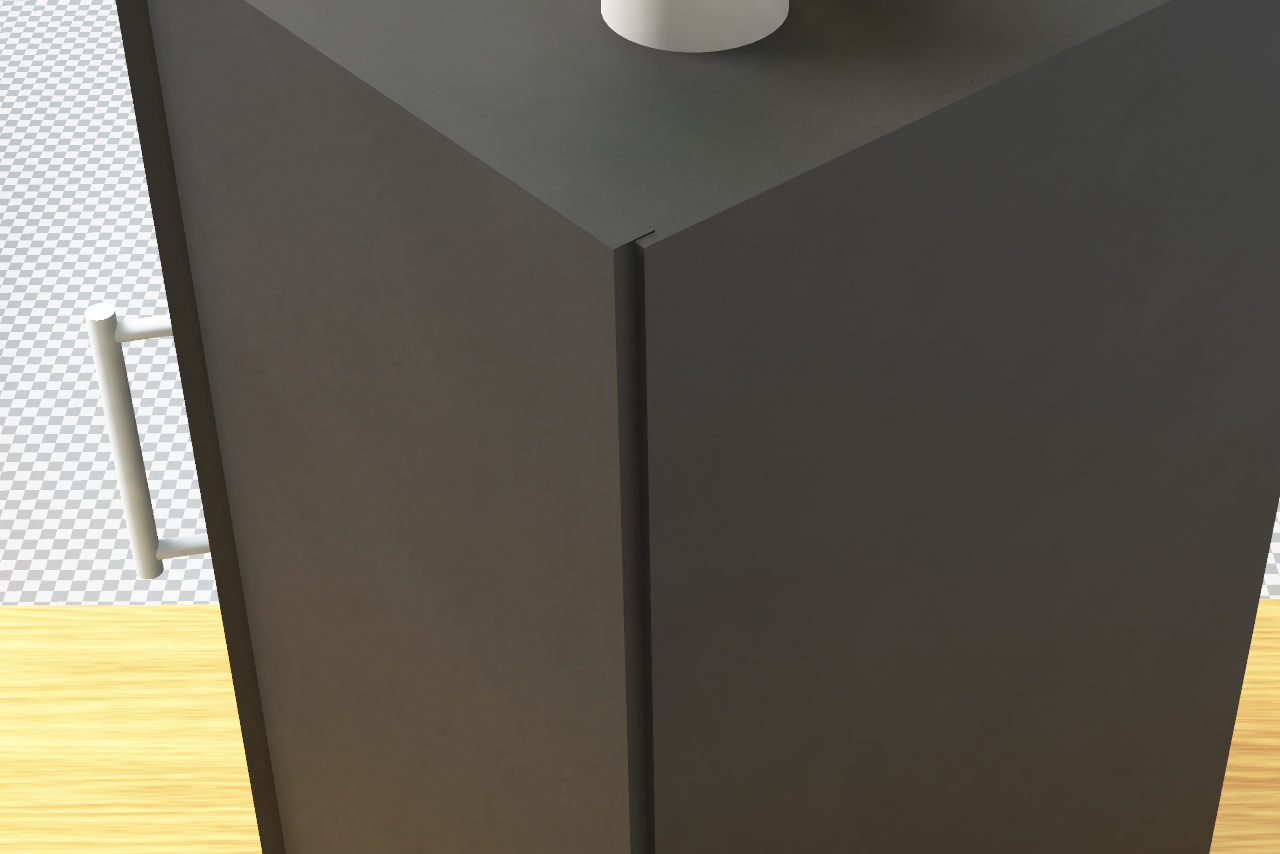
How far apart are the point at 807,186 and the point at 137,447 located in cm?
41.9

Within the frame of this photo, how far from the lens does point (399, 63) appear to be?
58.9 centimetres

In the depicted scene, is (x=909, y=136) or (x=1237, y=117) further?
(x=1237, y=117)

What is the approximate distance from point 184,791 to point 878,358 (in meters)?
0.612

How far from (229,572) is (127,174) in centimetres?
221.0

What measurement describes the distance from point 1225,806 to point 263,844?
46.4 cm

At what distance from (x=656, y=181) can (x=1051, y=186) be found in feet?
0.414

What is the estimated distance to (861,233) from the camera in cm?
57.2

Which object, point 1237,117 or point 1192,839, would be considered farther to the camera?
point 1192,839

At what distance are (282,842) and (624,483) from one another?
38.1 centimetres

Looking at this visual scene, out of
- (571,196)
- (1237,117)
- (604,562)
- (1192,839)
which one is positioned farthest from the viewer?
(1192,839)

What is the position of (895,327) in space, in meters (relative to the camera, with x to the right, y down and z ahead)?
(0.066, -0.026, 0.600)

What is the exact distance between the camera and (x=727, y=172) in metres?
0.547

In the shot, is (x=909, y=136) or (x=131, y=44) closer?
(x=909, y=136)

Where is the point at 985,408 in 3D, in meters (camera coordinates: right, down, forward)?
(0.095, -0.005, 0.646)

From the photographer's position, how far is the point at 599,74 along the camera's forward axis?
0.584 m

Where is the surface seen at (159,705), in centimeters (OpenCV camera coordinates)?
(-23.8, 13.8, 115.8)

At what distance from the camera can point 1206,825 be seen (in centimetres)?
88.9

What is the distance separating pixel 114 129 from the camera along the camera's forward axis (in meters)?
3.014

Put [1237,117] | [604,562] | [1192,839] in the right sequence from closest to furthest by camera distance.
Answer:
1. [604,562]
2. [1237,117]
3. [1192,839]

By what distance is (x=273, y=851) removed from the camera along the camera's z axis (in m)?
0.893

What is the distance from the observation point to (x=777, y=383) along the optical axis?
57.9 cm

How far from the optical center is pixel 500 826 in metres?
0.710
